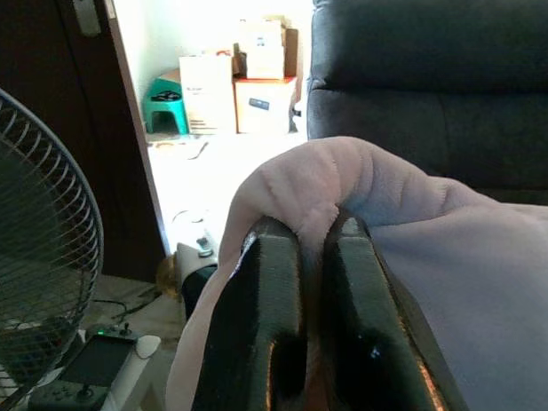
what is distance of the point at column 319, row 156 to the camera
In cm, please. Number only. 9
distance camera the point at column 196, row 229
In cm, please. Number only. 113
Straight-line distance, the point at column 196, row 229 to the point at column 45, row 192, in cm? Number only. 82
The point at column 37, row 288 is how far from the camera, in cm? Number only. 33
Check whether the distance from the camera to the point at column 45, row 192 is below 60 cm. Yes
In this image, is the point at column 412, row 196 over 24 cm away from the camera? No
